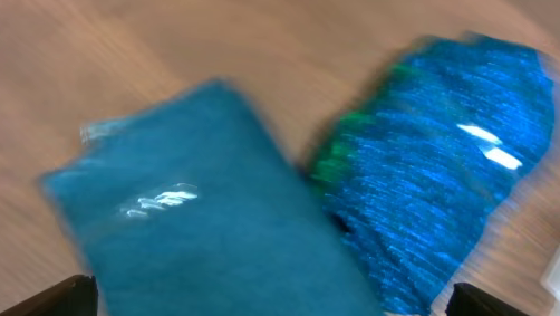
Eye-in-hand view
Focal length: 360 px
- depth from camera for point (19, 250)
- 294 millimeters
- Between point (422, 185) and point (548, 7), what's closest to the camera?
- point (422, 185)
- Judging by depth only, is point (231, 151) nearer to the viewer than point (254, 312)? Reply YES or NO.
- NO
- the depth at point (267, 239)?
- 281 millimeters
